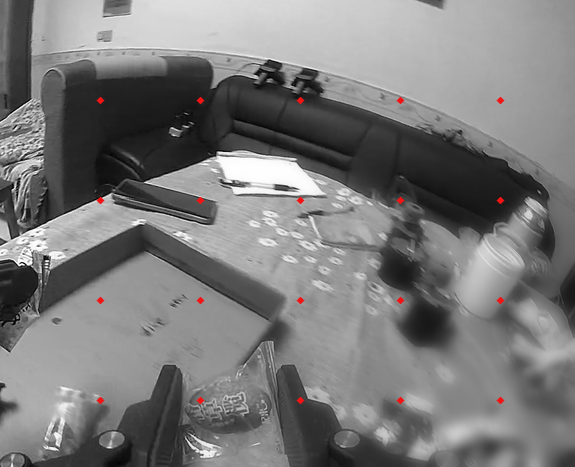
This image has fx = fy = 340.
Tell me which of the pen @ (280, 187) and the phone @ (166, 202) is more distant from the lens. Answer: the pen
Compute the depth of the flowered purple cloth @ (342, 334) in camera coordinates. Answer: about 0.360 m
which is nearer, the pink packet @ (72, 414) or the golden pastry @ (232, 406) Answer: the golden pastry
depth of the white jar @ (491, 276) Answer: about 0.439 m
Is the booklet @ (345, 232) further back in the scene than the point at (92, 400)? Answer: yep
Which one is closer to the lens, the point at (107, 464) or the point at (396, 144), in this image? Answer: the point at (107, 464)
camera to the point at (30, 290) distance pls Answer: about 0.146 m
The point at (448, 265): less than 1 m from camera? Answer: yep
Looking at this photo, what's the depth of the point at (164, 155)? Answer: about 1.381 m
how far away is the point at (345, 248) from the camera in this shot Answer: about 0.530 m
